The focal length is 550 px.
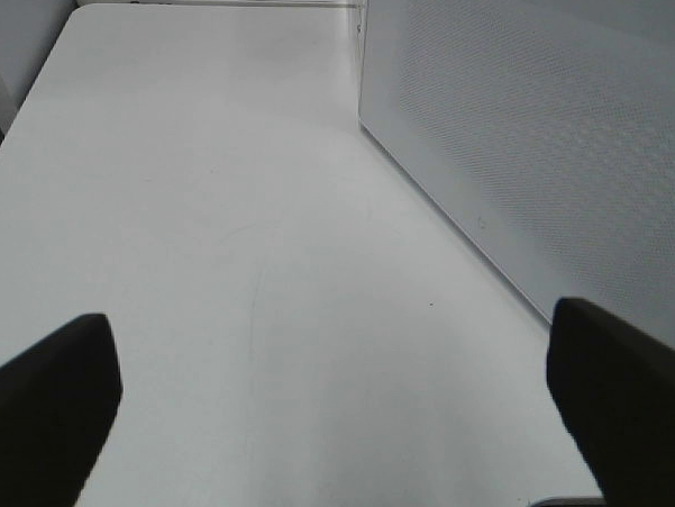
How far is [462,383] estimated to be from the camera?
37.9cm

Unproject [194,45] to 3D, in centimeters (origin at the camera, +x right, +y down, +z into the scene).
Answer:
(-16.1, -23.5, 62.1)

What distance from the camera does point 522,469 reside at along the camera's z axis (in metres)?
0.347

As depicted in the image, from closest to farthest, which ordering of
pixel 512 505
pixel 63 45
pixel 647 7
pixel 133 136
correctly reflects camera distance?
pixel 647 7, pixel 512 505, pixel 133 136, pixel 63 45

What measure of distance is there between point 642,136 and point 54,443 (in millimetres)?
287

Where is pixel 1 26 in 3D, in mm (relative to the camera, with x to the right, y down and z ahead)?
(-323, -218, 527)

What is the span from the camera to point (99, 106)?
549mm

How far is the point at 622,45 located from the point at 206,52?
1.517ft

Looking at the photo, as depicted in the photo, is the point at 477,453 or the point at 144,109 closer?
the point at 477,453

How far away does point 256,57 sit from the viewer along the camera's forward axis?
608mm

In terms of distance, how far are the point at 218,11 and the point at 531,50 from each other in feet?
1.529

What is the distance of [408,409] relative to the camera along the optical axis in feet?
1.204

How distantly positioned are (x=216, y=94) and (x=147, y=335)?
280 millimetres

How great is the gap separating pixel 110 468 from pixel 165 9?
539 millimetres

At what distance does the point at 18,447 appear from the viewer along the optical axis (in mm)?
87

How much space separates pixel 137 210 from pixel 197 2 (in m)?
0.345

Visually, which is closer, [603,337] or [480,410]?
[603,337]

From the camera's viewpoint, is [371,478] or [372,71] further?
[372,71]

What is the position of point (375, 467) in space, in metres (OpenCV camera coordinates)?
(0.023, 0.129, 0.344)

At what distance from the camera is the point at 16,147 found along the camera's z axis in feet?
1.671

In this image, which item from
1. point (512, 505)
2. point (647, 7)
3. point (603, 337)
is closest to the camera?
point (603, 337)

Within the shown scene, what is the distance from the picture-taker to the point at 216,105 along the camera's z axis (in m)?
0.555

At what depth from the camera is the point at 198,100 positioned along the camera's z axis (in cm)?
56.0
